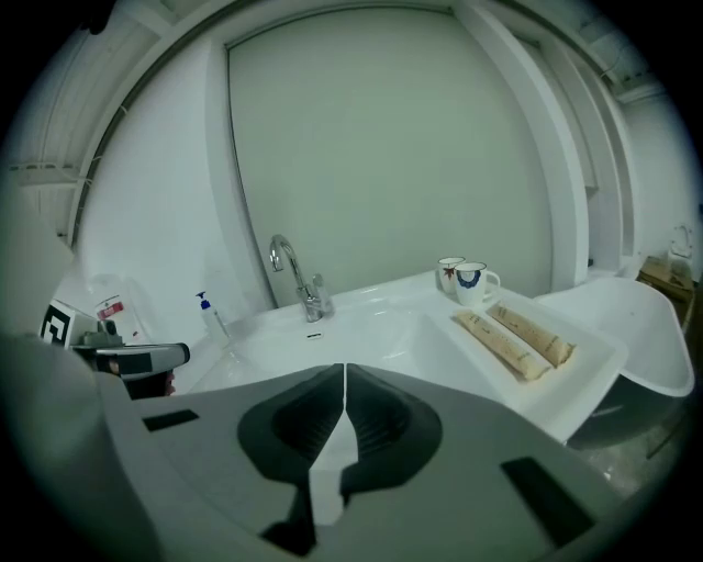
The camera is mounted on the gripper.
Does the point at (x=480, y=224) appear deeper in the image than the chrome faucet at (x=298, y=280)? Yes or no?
yes
